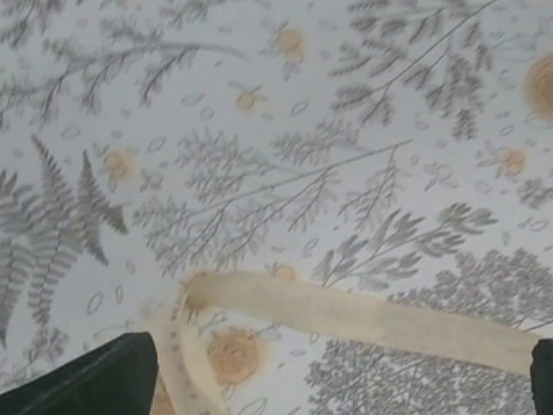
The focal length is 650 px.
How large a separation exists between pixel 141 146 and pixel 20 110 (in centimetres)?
6.7

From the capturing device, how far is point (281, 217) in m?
0.35

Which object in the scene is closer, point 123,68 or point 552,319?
point 552,319

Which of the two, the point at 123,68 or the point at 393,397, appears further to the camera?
the point at 123,68

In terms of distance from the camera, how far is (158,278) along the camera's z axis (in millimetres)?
350

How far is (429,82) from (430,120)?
0.02m

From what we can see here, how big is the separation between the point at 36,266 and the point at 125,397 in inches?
9.38

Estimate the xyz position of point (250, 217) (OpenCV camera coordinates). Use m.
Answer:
(-0.014, 0.006, 0.355)

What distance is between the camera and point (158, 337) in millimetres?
344

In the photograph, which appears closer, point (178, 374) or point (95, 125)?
point (178, 374)

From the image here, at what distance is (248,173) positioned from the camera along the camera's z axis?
359 millimetres

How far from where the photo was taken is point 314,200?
1.169ft

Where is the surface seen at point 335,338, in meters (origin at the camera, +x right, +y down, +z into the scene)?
(0.032, 0.071, 0.343)

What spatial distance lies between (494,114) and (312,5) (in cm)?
12.0

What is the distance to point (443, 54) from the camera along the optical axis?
0.37 m

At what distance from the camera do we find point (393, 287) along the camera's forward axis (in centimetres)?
34.8

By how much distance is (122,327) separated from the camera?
1.134 feet

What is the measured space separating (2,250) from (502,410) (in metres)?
0.28

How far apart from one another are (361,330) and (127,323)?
0.12 metres

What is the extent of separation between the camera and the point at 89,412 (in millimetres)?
115

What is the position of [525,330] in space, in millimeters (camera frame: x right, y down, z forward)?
(139, 68, 343)
